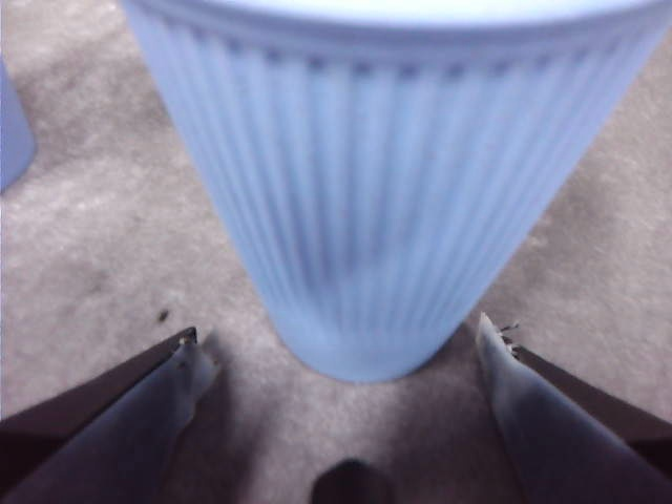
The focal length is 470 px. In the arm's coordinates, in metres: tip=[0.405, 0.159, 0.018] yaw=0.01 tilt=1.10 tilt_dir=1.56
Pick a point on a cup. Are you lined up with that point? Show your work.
Cup: at (382, 200)
Where the gripper would land if lowered vertically: (343, 347)
Offset right in the picture ≈ 0.001 m
Offset up in the picture ≈ -0.027 m (as if seen from straight overhead; perspective puts the point's pixel above the landing spot)
Picture right, in the arm's axes = (cos(yaw), sin(yaw)) = (cos(0.01), sin(0.01)) = (1.000, 0.010)
Picture up, in the arm's axes = (-sin(yaw), cos(yaw)) = (-0.010, 1.000)
Move = offset right * picture right + offset up * picture up = 0.001 * (1.000, 0.010) + (-0.027) * (-0.010, 1.000) = (0.001, -0.027) m
New position = tip + move = (0.405, 0.159) + (0.001, -0.027) = (0.406, 0.132) m
Distance to move = sqrt(0.001^2 + (-0.027)^2) = 0.027 m
Lined up (within 0.02 m)? 0.027 >= 0.02, so no
